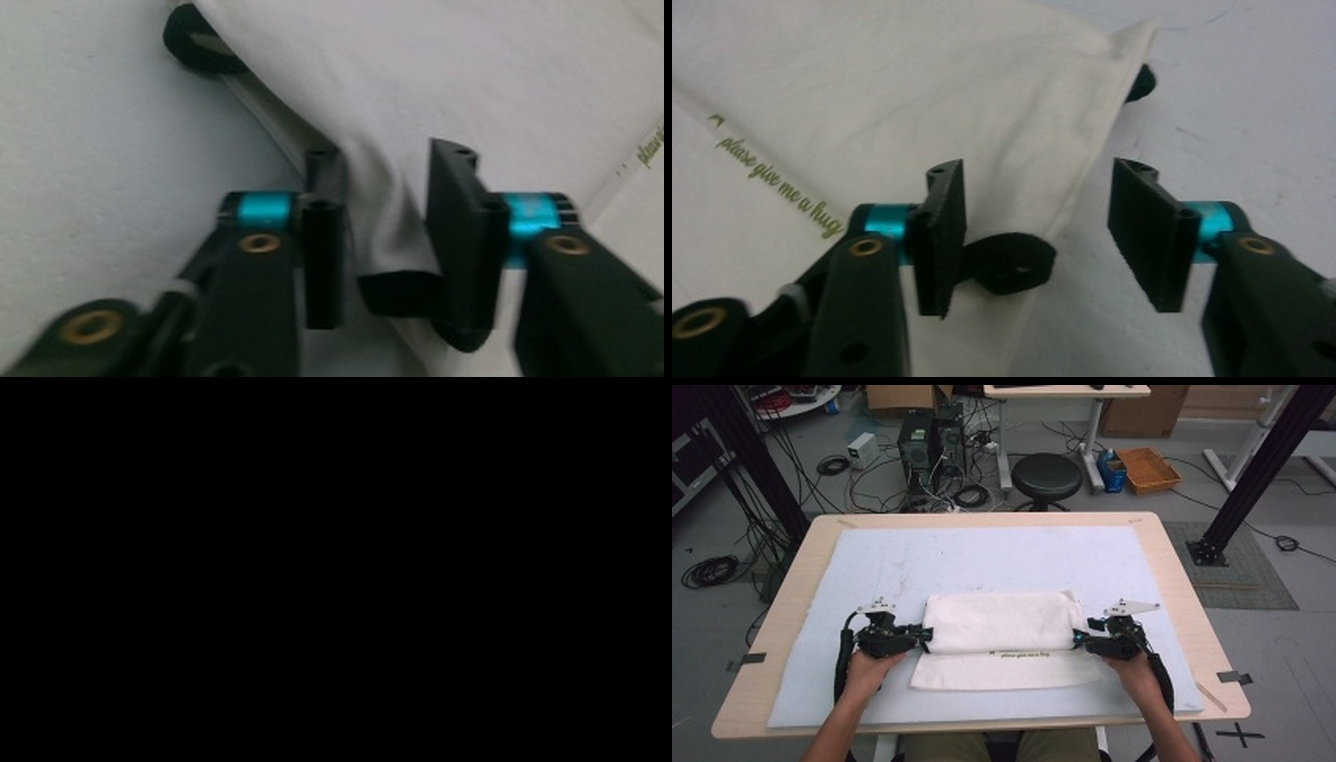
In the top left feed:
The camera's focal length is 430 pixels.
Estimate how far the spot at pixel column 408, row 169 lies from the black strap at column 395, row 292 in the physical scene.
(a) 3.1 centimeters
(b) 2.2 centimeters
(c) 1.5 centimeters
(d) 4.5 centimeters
d
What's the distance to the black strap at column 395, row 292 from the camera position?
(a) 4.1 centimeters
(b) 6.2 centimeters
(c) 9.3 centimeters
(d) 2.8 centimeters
c
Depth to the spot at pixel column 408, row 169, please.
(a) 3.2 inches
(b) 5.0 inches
b
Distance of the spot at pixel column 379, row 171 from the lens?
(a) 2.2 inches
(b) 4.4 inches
b
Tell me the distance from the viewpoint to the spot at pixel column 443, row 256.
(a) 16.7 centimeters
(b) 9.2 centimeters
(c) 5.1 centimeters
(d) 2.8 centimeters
b
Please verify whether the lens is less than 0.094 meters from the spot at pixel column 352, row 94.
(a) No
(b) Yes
a
